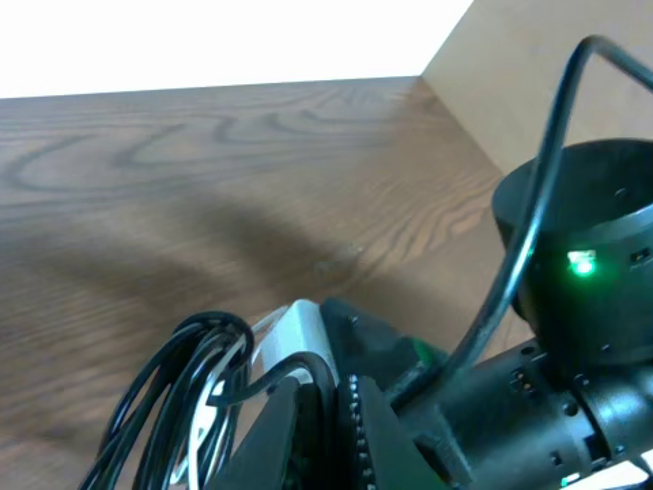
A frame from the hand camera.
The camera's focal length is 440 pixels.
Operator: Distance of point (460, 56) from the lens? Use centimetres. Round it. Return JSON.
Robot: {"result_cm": 88}
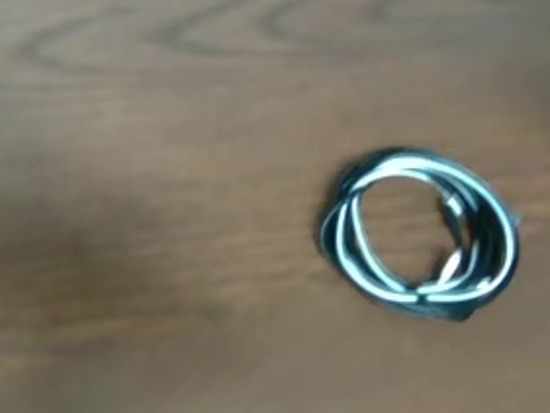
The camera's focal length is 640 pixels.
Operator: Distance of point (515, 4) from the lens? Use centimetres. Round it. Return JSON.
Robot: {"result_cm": 64}
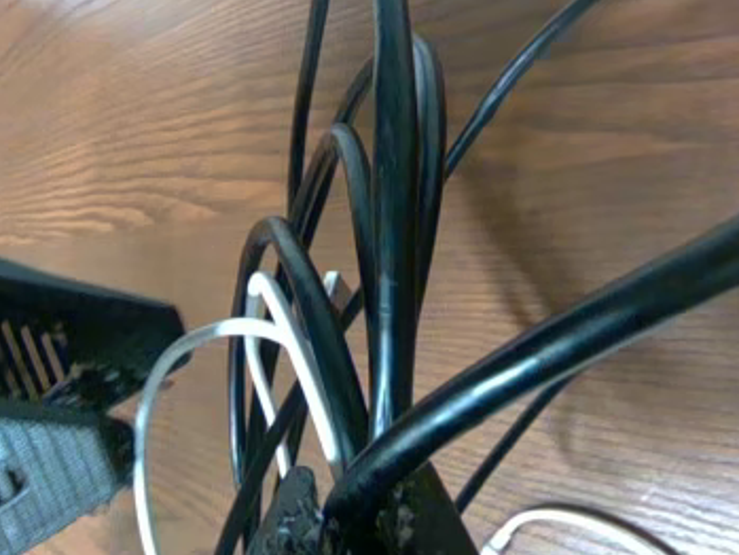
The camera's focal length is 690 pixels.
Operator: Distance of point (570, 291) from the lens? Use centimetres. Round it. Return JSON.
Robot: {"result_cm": 25}
